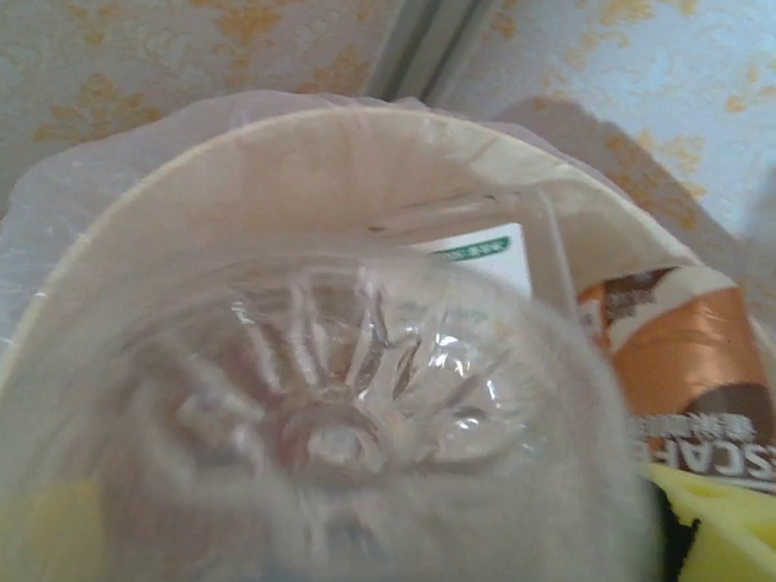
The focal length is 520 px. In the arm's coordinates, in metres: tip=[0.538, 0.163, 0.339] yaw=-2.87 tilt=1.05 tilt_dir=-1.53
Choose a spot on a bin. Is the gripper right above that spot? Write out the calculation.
Bin: at (261, 152)
Going straight down, the gripper lands at: (316, 511)
Error right in the picture ~ -0.020 m
Error up in the picture ~ 0.110 m
Picture right, in the arm's axes = (cos(yaw), sin(yaw)) = (cos(-2.87), sin(-2.87)) = (-0.963, -0.268)
Picture up, in the arm's axes = (-sin(yaw), cos(yaw)) = (0.268, -0.963)
Move = error right * picture right + error up * picture up = -0.020 * (-0.963, -0.268) + 0.110 * (0.268, -0.963) = (0.049, -0.101) m
New position = tip + move = (0.538, 0.163) + (0.049, -0.101) = (0.587, 0.062) m
Distance to move = sqrt(0.049**2 + (-0.101)**2) = 0.112 m
Lined up (within 0.02 m)? 0.112 >= 0.02, so no
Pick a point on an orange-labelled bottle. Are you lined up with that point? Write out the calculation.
Orange-labelled bottle: at (684, 364)
Going straight down, the gripper lands at: (316, 511)
Error right in the picture ~ 0.121 m
Error up in the picture ~ 0.050 m
Picture right, in the arm's axes = (cos(yaw), sin(yaw)) = (cos(-2.87), sin(-2.87)) = (-0.963, -0.268)
Picture up, in the arm's axes = (-sin(yaw), cos(yaw)) = (0.268, -0.963)
Move = error right * picture right + error up * picture up = 0.121 * (-0.963, -0.268) + 0.050 * (0.268, -0.963) = (-0.103, -0.081) m
New position = tip + move = (0.538, 0.163) + (-0.103, -0.081) = (0.435, 0.082) m
Distance to move = sqrt((-0.103)**2 + (-0.081)**2) = 0.131 m
Lined up (within 0.02 m)? 0.131 >= 0.02, so no
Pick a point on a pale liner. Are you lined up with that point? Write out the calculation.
Pale liner: at (9, 285)
Going straight down, the gripper lands at: (316, 511)
Error right in the picture ~ -0.074 m
Error up in the picture ~ 0.045 m
Picture right, in the arm's axes = (cos(yaw), sin(yaw)) = (cos(-2.87), sin(-2.87)) = (-0.963, -0.268)
Picture up, in the arm's axes = (-sin(yaw), cos(yaw)) = (0.268, -0.963)
Move = error right * picture right + error up * picture up = -0.074 * (-0.963, -0.268) + 0.045 * (0.268, -0.963) = (0.083, -0.024) m
New position = tip + move = (0.538, 0.163) + (0.083, -0.024) = (0.621, 0.139) m
Distance to move = sqrt(0.083**2 + (-0.024)**2) = 0.086 m
Lined up (within 0.02 m)? 0.086 >= 0.02, so no
